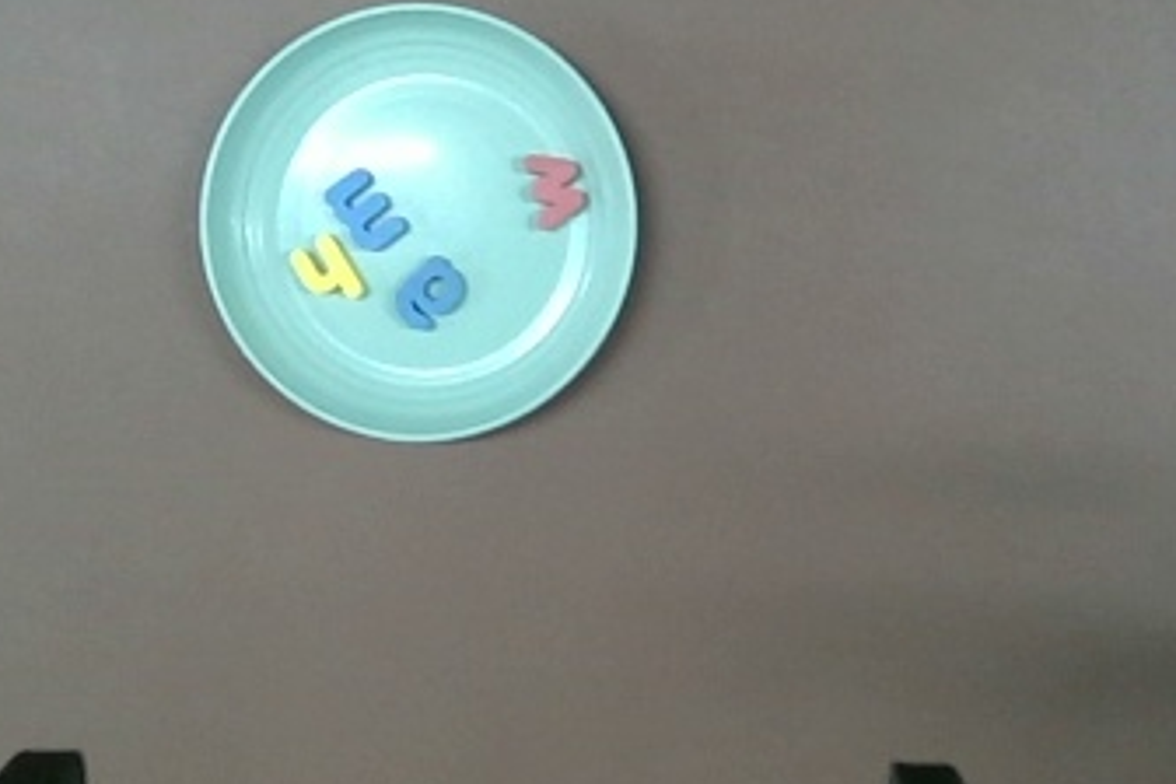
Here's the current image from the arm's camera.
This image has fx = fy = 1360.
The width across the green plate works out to 7.8 inches.
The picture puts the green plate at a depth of 25.0 inches.
